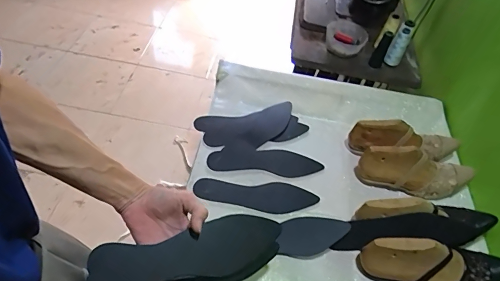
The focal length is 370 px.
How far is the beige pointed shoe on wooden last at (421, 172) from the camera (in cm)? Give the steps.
Edges: (360, 157), (466, 184)
Physical span ≈ 22.9 cm
Span in the image = √((466 − 360)² + (184 − 157)²) = 109 px
Distance from the camera = focal length × physical span ÷ span in the image = 370 × 22.9 ÷ 109 = 77.7 cm
